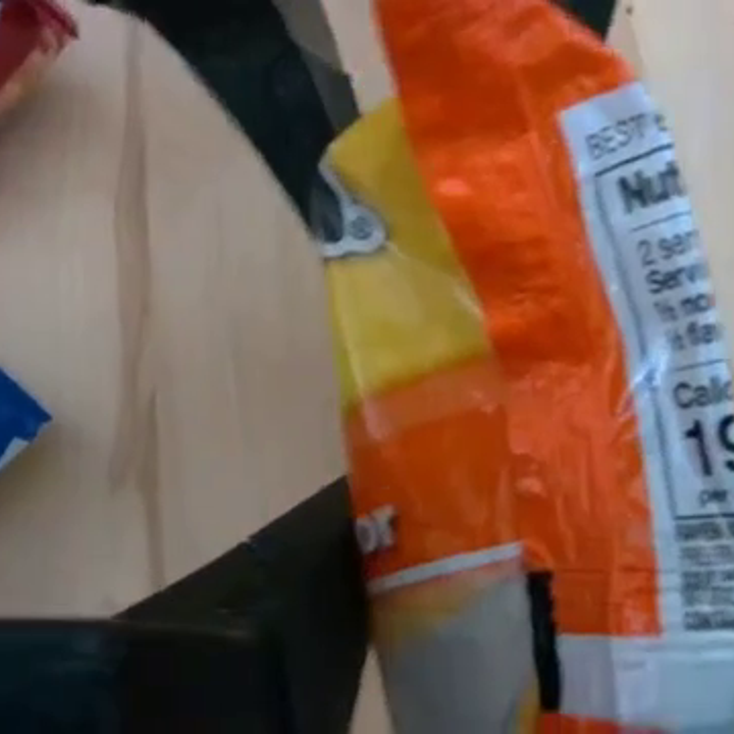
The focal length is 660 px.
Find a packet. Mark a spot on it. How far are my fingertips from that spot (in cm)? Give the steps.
Where the fingertips would meet: pixel (522, 482), depth ~ 10.9 cm
Packet: pixel (551, 496), depth ~ 6.5 cm
Forward = object depth - fingertip depth = 6.5 - 10.9 = -4.4 cm
Right of the fingertips ~ -0.1 cm
Down from the fingertips ~ -0.6 cm
Straight-line distance = sqrt(forward**2 + right**2 + down**2) = sqrt((-4.4)**2 + (-0.1)**2 + (-0.6)**2) = 4.4 cm
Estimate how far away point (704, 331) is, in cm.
6.2
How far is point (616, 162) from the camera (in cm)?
6.4
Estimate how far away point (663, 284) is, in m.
0.063
